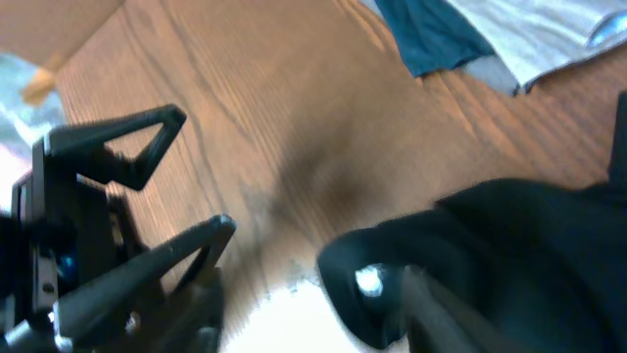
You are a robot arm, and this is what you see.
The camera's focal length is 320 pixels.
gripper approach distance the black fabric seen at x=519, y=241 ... 0.135 m
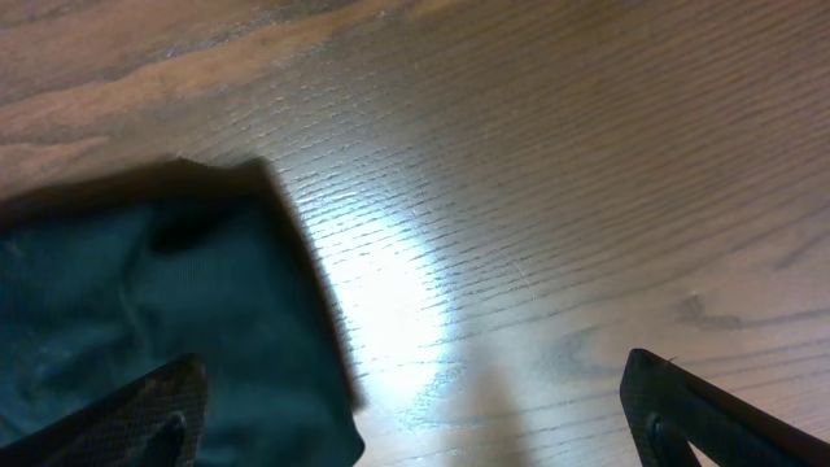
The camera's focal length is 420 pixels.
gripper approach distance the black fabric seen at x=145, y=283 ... 0.095 m
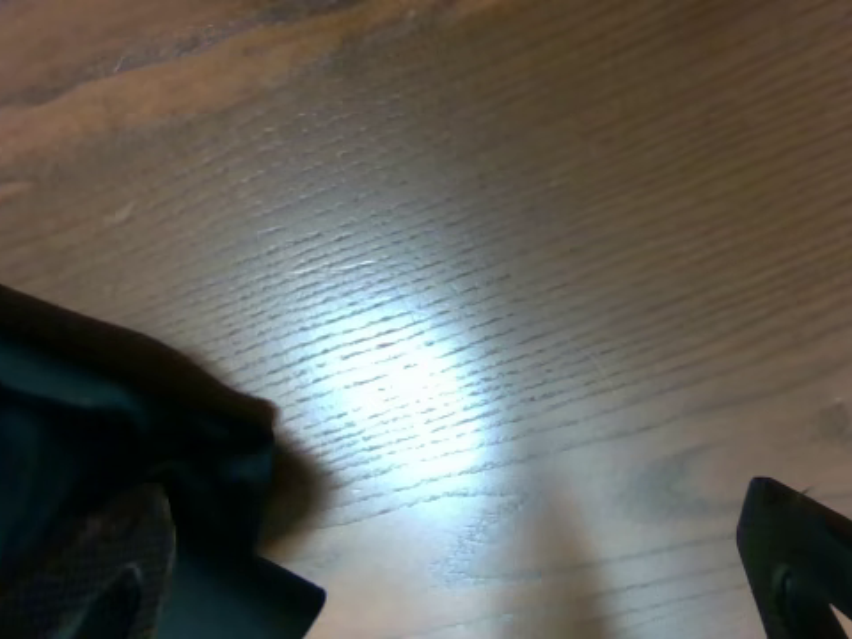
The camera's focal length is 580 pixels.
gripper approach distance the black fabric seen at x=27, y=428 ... 0.092 m
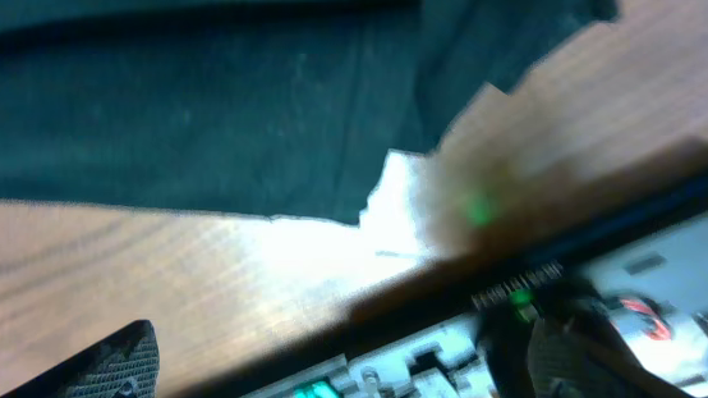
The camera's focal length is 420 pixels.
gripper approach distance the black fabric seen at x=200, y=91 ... 0.076 m
